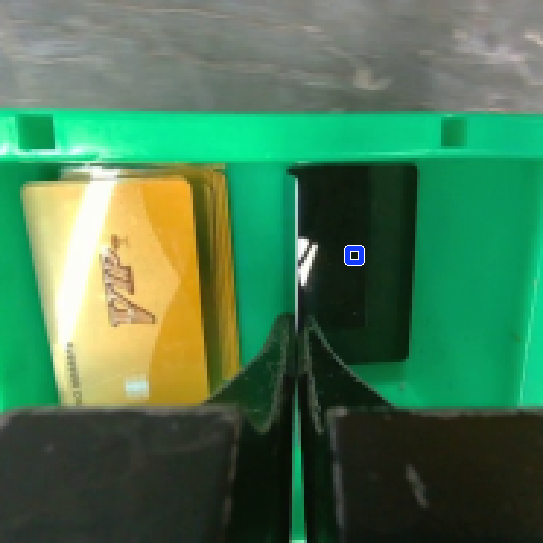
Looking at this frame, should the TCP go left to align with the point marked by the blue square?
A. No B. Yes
A
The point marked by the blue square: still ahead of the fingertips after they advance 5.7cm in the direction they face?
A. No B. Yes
A
